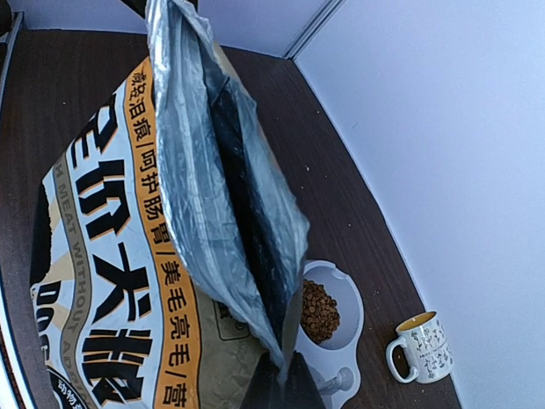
What is the distance between the camera and the surface at (286, 383) in meters?
Answer: about 0.072 meters
Between the surface at (354, 307) and the surface at (457, 216), how much farther out is the latter in meters?
Answer: about 0.136 meters
Work out how far the surface at (407, 298) is from the camera's viewpoint. Measure in meters.
Answer: about 0.581 meters
Tell me how far into the scene the surface at (361, 145) sits, measured from the camera. Measure in meters.
Answer: about 0.711 meters
Say the depth of the surface at (311, 232). Measure in meters.
Answer: about 0.508 meters
Let me know the depth of the surface at (465, 380). Measure in meters.
Answer: about 0.539 meters
Could you tell me how far apart the surface at (354, 307) and the surface at (361, 145) really are in meters?
Answer: about 0.431 meters
